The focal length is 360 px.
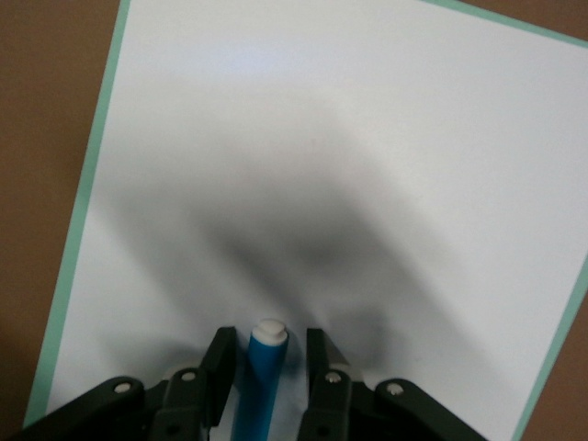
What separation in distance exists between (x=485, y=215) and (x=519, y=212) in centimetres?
1.4

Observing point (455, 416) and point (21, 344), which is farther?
point (21, 344)

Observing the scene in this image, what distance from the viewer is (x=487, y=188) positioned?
147 mm

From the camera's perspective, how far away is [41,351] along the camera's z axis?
164 mm

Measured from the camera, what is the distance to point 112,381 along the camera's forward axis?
111 millimetres

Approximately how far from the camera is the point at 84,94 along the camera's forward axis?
15.0cm

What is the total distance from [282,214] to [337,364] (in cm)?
6.6

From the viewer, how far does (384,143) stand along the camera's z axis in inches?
5.75

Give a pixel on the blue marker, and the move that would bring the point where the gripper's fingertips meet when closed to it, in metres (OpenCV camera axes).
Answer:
[262,386], offset (-0.004, 0.010, -0.013)

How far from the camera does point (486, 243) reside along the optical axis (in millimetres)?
149

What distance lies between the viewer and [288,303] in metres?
0.156

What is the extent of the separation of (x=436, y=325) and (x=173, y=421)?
0.371 ft

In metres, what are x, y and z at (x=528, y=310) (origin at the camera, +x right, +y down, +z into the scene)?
(0.100, 0.038, 0.152)

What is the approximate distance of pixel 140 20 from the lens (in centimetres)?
14.5

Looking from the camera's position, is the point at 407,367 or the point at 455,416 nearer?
the point at 455,416

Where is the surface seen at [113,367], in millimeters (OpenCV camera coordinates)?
(-84, 67, 163)
